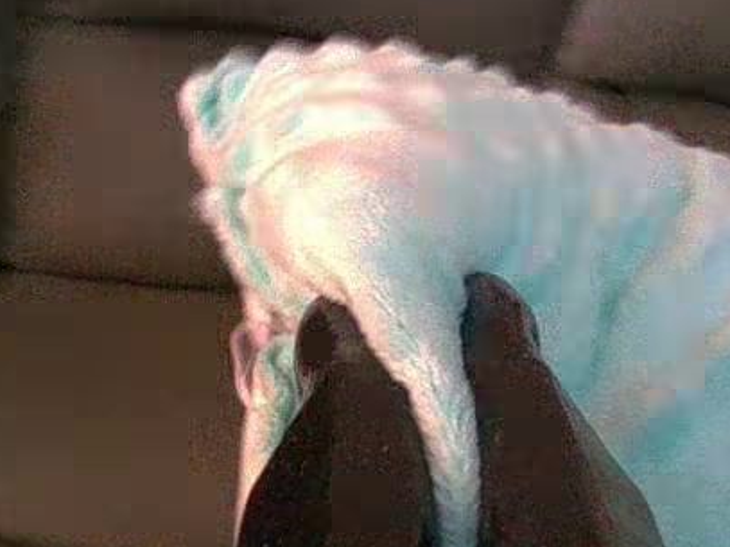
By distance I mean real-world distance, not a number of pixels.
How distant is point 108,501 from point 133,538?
37mm

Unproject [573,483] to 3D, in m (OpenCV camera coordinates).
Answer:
(0.018, 0.018, 0.062)

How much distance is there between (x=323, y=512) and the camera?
6.0cm

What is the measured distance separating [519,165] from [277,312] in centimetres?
4.7

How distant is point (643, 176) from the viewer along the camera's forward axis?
0.449 ft

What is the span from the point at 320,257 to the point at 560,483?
0.124ft

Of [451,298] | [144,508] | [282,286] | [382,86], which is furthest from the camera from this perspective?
[144,508]

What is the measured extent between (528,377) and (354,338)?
0.060ft

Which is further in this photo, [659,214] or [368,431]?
[659,214]

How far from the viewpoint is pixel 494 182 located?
0.112 meters

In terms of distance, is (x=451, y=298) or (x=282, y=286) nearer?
(x=451, y=298)

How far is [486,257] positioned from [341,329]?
1.38 inches

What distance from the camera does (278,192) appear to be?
9.9 centimetres

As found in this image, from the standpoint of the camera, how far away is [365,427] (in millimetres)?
66

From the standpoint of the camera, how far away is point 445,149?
0.108m

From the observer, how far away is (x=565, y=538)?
5.8 cm

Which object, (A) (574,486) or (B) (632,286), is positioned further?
(B) (632,286)

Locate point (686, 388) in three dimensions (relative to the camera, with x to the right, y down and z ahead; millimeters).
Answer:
(52, 19, 116)

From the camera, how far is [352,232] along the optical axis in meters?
0.083

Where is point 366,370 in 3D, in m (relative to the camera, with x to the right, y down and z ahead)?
(0.000, 0.010, 0.072)

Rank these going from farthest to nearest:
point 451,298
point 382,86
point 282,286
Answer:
point 382,86, point 282,286, point 451,298

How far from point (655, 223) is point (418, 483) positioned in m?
0.090

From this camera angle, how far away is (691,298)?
12.6 cm
